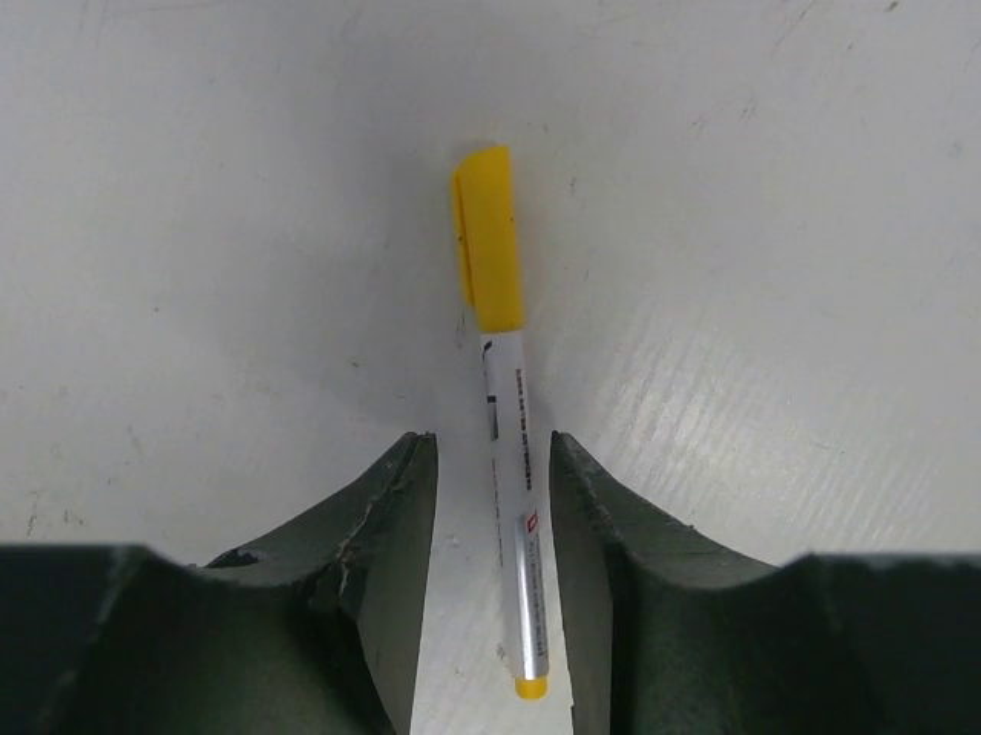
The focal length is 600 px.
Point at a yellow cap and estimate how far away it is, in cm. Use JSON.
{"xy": [482, 179], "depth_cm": 14.0}
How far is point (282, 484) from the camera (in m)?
0.159
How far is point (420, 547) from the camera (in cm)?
11.8
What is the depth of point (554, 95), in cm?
14.1
